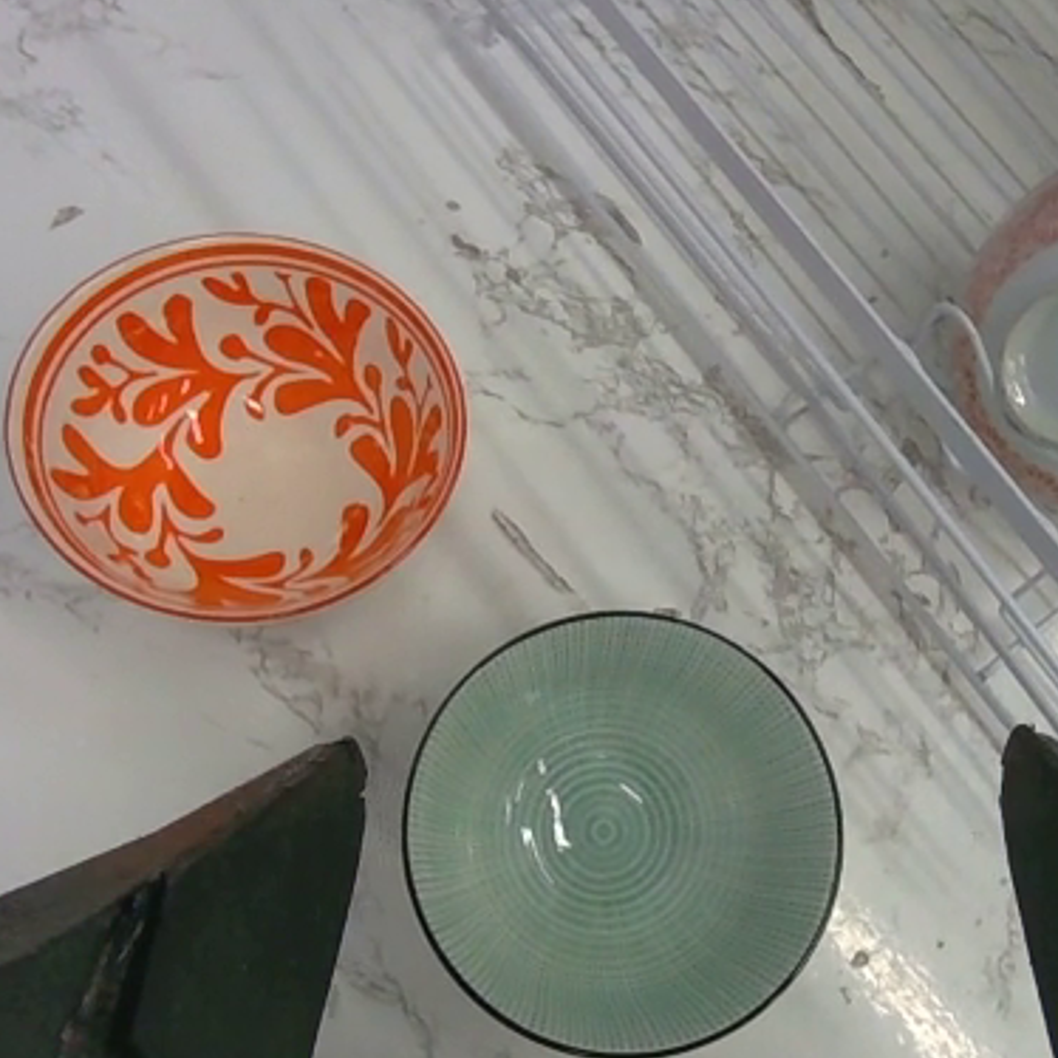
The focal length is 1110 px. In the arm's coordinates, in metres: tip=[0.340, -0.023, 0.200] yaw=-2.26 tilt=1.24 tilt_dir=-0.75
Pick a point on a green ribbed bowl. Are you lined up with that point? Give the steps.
Green ribbed bowl: pixel (623, 804)
Spot straight below the gripper: (578, 907)
Error right in the picture ≈ 0.013 m
Error up in the picture ≈ 0.030 m
Picture right, in the arm's axes = (cos(yaw), sin(yaw)) = (cos(-2.26), sin(-2.26)) = (-0.636, -0.772)
Picture up, in the arm's axes = (-sin(yaw), cos(yaw)) = (0.772, -0.636)
Move = error right · picture right + error up · picture up = 0.013 · (-0.636, -0.772) + 0.030 · (0.772, -0.636) = (0.015, -0.029) m
Target = tip + move = (0.340, -0.023) + (0.015, -0.029) = (0.355, -0.052) m
Length of the move = √(0.015² + (-0.029)²) = 0.033 m
Lined up (within 0.02 m)? 0.033 ≥ 0.02, so no
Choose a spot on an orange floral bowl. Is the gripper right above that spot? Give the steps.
Orange floral bowl: pixel (239, 422)
Spot straight below the gripper: (578, 907)
Error right in the picture ≈ -0.107 m
Error up in the picture ≈ 0.140 m
Picture right, in the arm's axes = (cos(yaw), sin(yaw)) = (cos(-2.26), sin(-2.26)) = (-0.636, -0.772)
Picture up, in the arm's axes = (-sin(yaw), cos(yaw)) = (0.772, -0.636)
Move = error right · picture right + error up · picture up = -0.107 · (-0.636, -0.772) + 0.140 · (0.772, -0.636) = (0.176, -0.006) m
Target = tip + move = (0.340, -0.023) + (0.176, -0.006) = (0.516, -0.029) m
Length of the move = √(0.176² + (-0.006)²) = 0.176 m
Lined up (within 0.02 m)? 0.176 ≥ 0.02, so no
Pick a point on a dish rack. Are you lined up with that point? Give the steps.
Dish rack: pixel (824, 114)
Spot straight below the gripper: (578, 907)
Error right in the picture ≈ 0.091 m
Error up in the picture ≈ 0.316 m
Picture right, in the arm's axes = (cos(yaw), sin(yaw)) = (cos(-2.26), sin(-2.26)) = (-0.636, -0.772)
Picture up, in the arm's axes = (-sin(yaw), cos(yaw)) = (0.772, -0.636)
Move = error right · picture right + error up · picture up = 0.091 · (-0.636, -0.772) + 0.316 · (0.772, -0.636) = (0.186, -0.271) m
Target = tip + move = (0.340, -0.023) + (0.186, -0.271) = (0.526, -0.294) m
Length of the move = √(0.186² + (-0.271)²) = 0.329 m
Lined up (within 0.02 m)? 0.329 ≥ 0.02, so no
